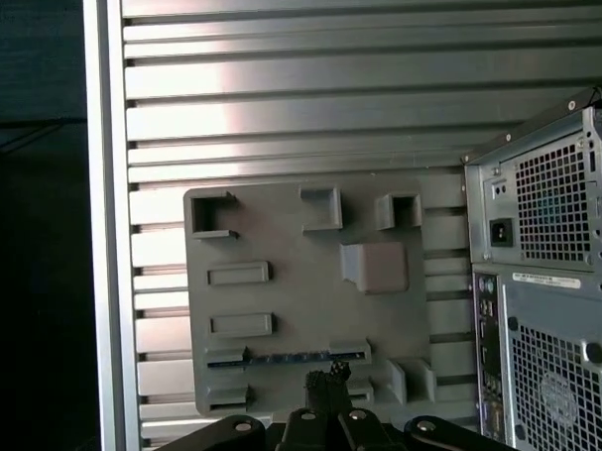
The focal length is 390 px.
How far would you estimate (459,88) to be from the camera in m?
0.38

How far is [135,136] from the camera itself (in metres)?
0.37

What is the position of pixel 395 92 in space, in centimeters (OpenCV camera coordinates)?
(9.0, -12.7, 37.9)

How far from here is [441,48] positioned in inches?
15.03

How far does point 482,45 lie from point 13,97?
1.40 metres

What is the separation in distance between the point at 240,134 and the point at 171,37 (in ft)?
0.38

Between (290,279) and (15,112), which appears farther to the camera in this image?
(15,112)

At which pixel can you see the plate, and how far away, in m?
(293, 290), 0.359 m

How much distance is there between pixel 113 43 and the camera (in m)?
0.38

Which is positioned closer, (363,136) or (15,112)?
(363,136)

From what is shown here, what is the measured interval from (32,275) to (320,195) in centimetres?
118.7

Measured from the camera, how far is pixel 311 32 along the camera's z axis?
0.38 m

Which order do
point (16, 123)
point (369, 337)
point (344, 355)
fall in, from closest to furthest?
1. point (344, 355)
2. point (369, 337)
3. point (16, 123)

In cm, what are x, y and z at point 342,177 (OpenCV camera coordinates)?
(3.9, -4.5, 37.3)

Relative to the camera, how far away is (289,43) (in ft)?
1.25

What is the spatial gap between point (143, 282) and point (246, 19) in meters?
0.27

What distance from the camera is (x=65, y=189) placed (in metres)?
1.19

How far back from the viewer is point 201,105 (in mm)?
376
